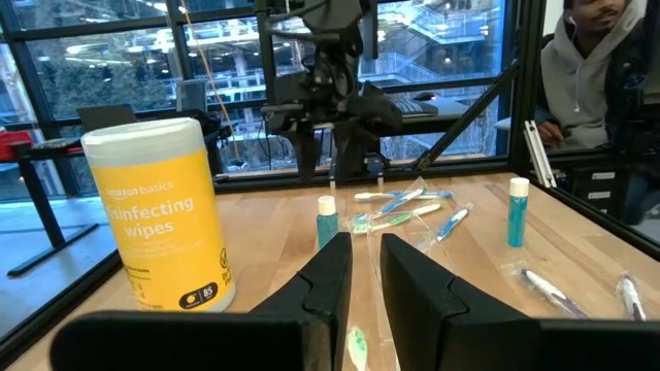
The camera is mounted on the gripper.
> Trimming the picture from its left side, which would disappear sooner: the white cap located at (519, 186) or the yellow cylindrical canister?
the yellow cylindrical canister
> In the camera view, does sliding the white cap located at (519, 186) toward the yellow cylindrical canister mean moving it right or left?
left
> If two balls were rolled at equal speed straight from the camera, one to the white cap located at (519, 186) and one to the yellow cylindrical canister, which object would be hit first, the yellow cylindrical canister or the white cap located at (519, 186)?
the yellow cylindrical canister
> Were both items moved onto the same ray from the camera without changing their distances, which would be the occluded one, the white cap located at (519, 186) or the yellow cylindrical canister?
the white cap
